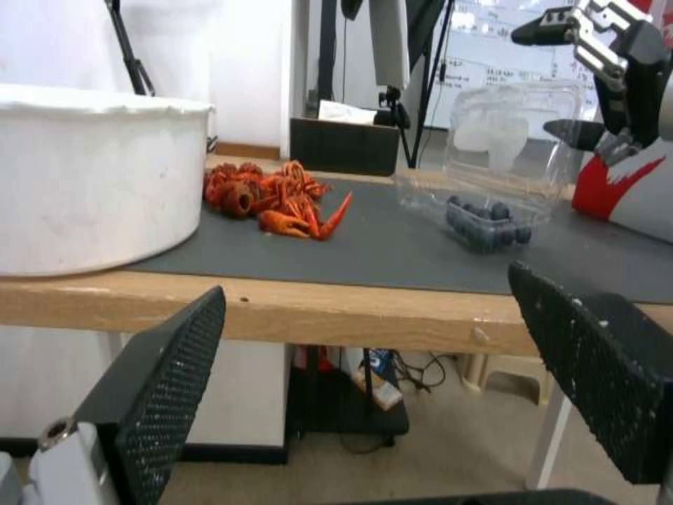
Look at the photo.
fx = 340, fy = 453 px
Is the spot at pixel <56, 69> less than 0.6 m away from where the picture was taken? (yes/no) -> no
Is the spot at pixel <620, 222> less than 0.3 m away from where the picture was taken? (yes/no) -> no
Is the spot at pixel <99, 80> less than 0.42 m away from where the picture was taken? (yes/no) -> no
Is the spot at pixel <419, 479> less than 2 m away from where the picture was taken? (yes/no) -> yes
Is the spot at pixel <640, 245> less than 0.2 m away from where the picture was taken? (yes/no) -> no
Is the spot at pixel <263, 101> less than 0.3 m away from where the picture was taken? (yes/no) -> no
